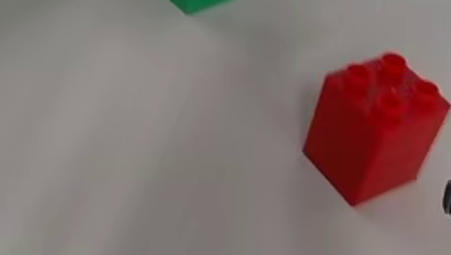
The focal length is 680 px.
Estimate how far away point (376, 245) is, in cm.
22.5
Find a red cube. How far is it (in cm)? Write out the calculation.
Pixel: (378, 118)
Edge pixels: (339, 192), (404, 60)
Size in pixels = √((404 - 339)² + (192 - 60)²) = 147 px
Actual size ≈ 5.0 cm
Distance from the camera = focal length × actual size / size in pixels = 680 × 5.0 / 147 = 23.1 cm
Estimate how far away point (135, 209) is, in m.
0.227
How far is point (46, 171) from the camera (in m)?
0.236
